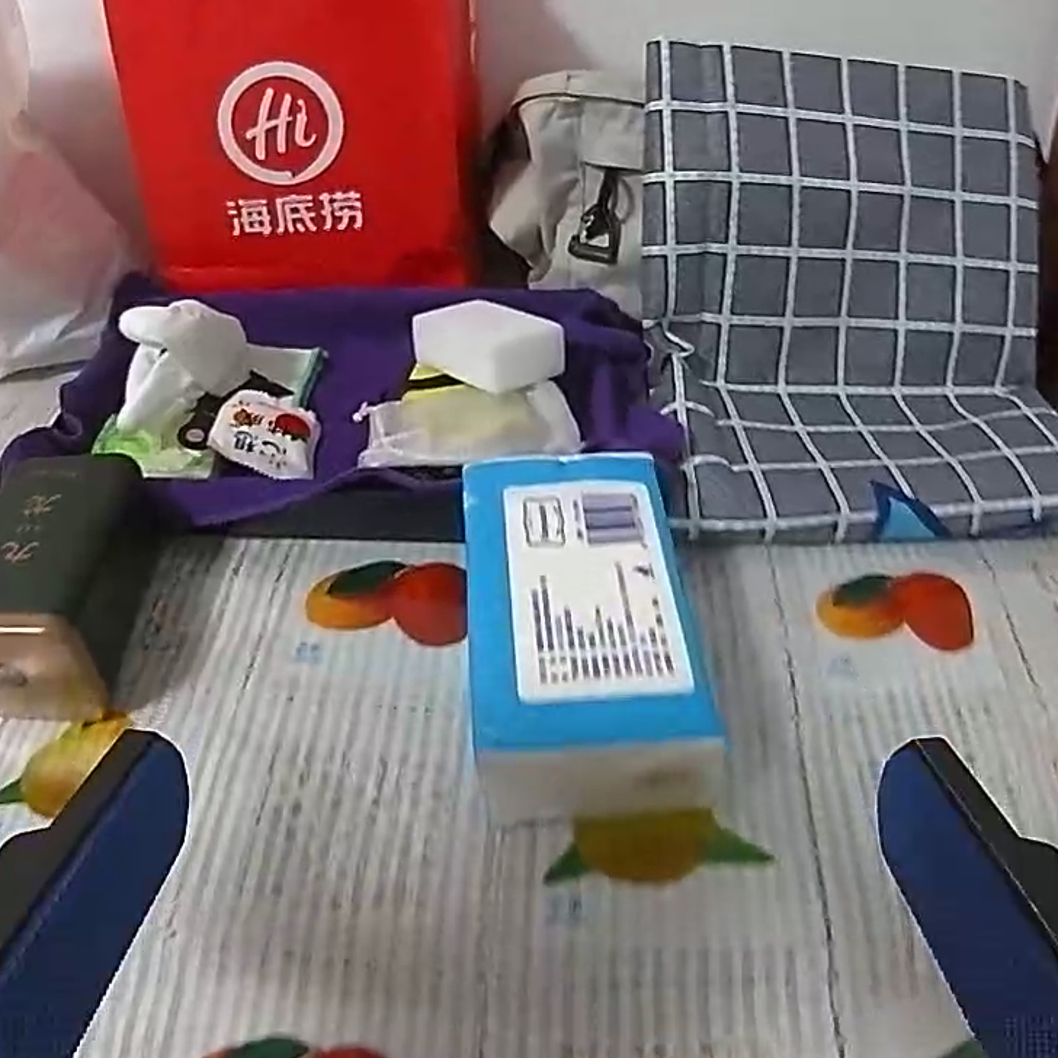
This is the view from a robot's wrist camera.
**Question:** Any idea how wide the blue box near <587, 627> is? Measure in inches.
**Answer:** roughly 3.5in

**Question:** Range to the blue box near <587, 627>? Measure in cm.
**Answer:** roughly 33.7cm

